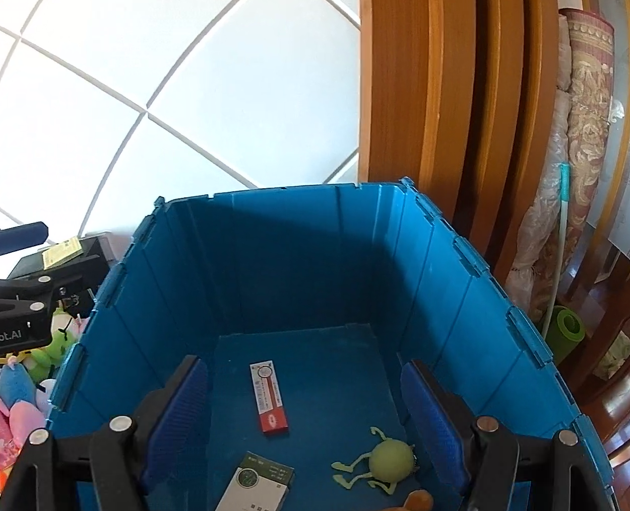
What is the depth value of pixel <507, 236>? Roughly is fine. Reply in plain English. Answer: From the lens, pixel <507, 236> is about 740 mm away.
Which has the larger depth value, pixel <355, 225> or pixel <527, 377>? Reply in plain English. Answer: Ranking pixel <355, 225> and pixel <527, 377> by depth, the farther comes out as pixel <355, 225>.
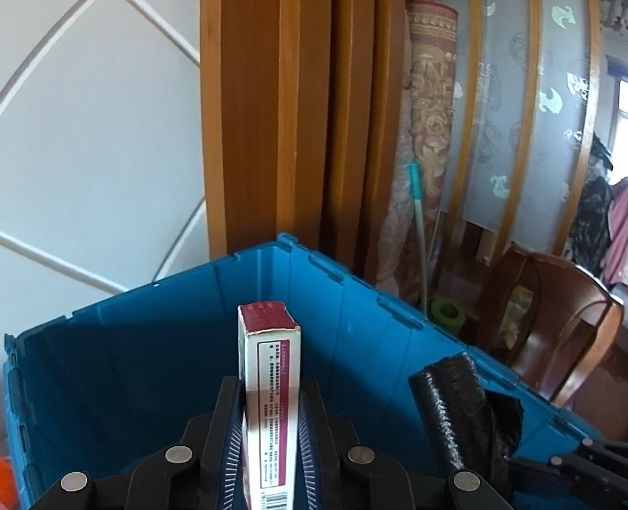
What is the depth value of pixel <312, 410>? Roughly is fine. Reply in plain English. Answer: From the lens, pixel <312, 410> is about 91 mm away.
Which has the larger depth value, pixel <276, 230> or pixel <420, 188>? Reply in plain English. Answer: Ranking pixel <276, 230> and pixel <420, 188> by depth, the farther comes out as pixel <420, 188>.
